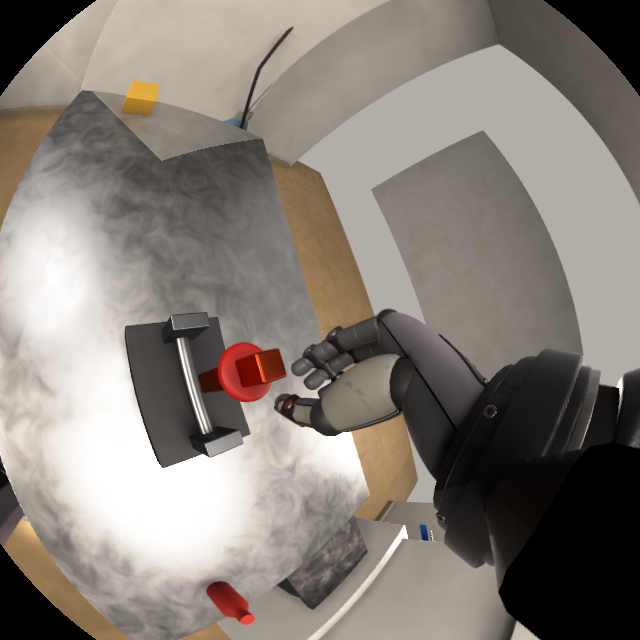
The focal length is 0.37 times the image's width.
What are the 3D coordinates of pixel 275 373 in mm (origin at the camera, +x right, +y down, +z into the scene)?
(-27, 33, 141)

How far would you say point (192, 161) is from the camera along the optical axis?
430 millimetres

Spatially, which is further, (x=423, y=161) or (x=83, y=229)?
(x=423, y=161)

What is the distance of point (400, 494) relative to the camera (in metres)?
2.080

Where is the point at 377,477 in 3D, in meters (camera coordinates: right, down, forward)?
(0.558, 1.529, 1.884)

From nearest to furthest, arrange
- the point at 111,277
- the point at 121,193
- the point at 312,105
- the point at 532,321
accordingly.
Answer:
the point at 111,277, the point at 121,193, the point at 312,105, the point at 532,321

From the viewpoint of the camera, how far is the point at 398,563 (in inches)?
23.68

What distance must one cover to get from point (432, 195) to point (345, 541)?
5.292m

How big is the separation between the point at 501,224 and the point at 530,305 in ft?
5.192

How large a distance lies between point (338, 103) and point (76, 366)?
266.9 cm

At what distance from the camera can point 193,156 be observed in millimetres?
435

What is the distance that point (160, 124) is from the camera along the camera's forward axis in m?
0.366

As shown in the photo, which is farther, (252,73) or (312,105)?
(312,105)

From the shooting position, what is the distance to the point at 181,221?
15.06 inches

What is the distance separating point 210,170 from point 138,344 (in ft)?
1.571

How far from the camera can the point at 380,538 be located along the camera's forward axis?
76.9 cm

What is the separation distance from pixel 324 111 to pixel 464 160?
3569mm

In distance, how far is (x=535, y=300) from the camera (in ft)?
9.729

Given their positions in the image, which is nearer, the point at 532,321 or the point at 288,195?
the point at 288,195

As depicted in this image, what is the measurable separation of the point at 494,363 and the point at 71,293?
5.047 metres

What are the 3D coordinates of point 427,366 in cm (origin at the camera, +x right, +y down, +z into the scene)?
(3.5, 1.5, 6.9)

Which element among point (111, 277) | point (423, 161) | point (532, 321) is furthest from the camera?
point (423, 161)

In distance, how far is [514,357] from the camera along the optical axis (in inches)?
129.56
